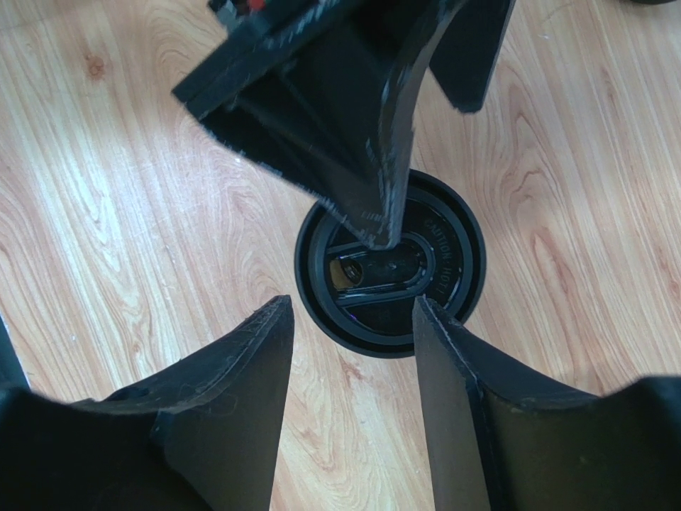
lens-to-surface at column 59, row 257 distance - 0.306m
the surface at column 511, row 352 camera distance - 0.318m
depth to the surface at column 496, row 370 - 0.085m
d(the surface at column 346, row 397, the surface at column 355, row 419) - 0.017m
the surface at column 346, row 397 depth estimate - 0.315m
camera range to the surface at column 240, row 418 - 0.086m
